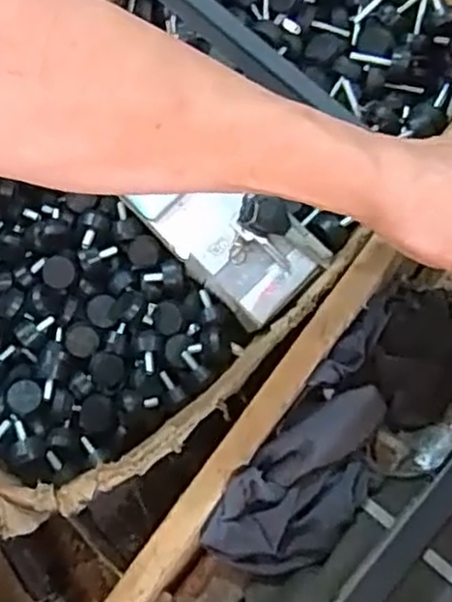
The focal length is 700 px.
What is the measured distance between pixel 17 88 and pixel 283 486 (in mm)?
308

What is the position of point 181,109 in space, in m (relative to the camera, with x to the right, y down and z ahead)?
(-0.021, -0.093, 0.333)

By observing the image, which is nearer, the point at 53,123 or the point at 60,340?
the point at 53,123

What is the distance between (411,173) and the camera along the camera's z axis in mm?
389

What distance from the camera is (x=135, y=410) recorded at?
0.58 meters

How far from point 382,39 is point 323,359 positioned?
0.32m

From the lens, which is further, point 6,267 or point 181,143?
point 6,267

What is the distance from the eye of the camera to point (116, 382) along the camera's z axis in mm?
589

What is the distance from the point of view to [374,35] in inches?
25.17

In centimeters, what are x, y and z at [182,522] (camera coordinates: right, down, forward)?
(-3.0, 14.1, 48.0)

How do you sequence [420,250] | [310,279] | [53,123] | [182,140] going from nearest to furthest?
1. [53,123]
2. [182,140]
3. [420,250]
4. [310,279]

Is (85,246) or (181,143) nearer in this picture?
(181,143)

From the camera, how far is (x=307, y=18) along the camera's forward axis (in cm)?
64.4

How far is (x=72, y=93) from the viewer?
11.86 inches

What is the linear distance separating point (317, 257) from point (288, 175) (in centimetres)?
19.5

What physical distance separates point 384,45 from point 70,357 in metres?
0.40

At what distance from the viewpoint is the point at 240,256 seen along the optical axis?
0.56 meters

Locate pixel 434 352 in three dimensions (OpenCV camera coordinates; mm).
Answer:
(139, 32, 510)

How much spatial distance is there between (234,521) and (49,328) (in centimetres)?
22.6

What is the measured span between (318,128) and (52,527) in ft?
1.51

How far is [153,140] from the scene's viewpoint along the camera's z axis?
13.27 inches

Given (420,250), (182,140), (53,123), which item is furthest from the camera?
(420,250)

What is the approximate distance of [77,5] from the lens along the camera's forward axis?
0.30 m
